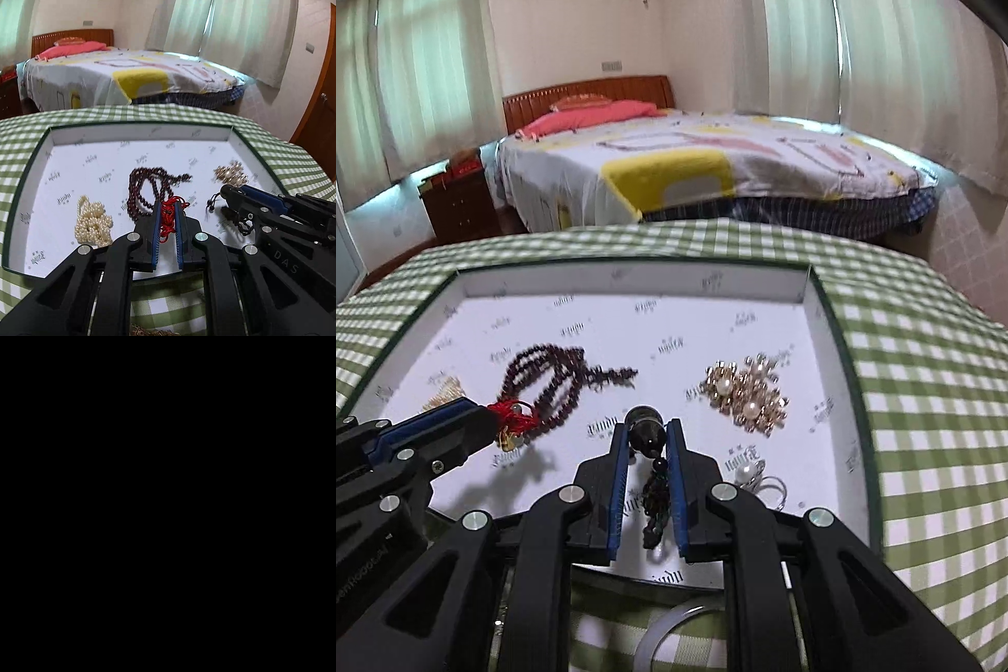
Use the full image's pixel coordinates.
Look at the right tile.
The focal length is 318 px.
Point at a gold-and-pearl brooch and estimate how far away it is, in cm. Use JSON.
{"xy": [747, 394], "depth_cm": 16.2}
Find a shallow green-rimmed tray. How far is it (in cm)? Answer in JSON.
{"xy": [672, 345], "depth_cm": 21.1}
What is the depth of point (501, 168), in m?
1.520
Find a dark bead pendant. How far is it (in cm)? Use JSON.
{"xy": [645, 440], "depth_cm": 12.5}
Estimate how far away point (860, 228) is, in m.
0.711
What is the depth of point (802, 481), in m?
0.135
